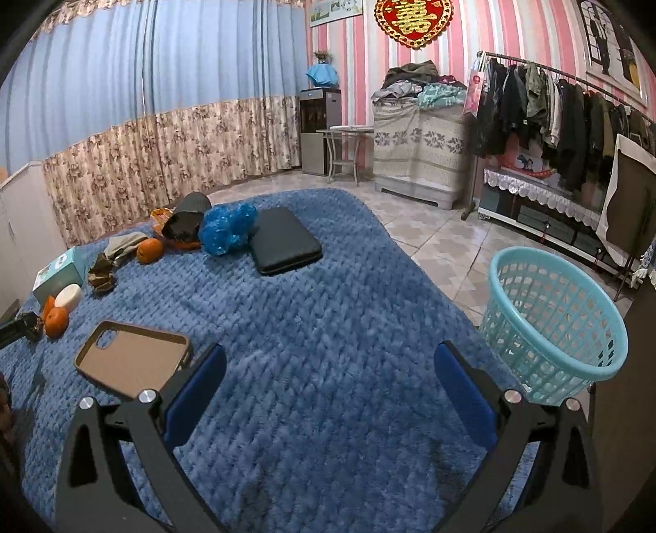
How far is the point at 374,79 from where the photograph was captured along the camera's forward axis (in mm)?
2060

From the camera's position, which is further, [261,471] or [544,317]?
[544,317]

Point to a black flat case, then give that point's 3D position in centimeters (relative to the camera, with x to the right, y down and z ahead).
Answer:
(283, 242), at (-5.8, -3.4, 31.5)

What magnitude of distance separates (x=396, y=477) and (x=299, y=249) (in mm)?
253

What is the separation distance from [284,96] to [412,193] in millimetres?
1875

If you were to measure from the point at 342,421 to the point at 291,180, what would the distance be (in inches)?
107.10

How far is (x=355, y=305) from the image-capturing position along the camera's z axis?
0.773ft

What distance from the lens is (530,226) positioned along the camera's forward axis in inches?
56.53

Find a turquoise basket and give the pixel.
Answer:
(554,328)

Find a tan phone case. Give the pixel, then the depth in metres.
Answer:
[131,361], 0.170 metres

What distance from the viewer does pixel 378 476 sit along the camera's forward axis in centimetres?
11.2

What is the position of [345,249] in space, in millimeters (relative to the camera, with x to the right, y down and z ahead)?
(21, -24, 315)

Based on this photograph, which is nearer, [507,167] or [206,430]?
[206,430]

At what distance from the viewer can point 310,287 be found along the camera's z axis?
0.846 feet

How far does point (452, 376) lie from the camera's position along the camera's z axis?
0.086m

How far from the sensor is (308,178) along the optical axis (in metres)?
2.603

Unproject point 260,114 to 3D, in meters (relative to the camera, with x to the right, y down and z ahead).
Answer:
(-0.751, -1.700, 2.333)

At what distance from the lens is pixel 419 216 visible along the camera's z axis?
5.600 feet

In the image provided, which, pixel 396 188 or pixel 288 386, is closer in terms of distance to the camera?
pixel 288 386

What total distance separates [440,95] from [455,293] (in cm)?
144.5
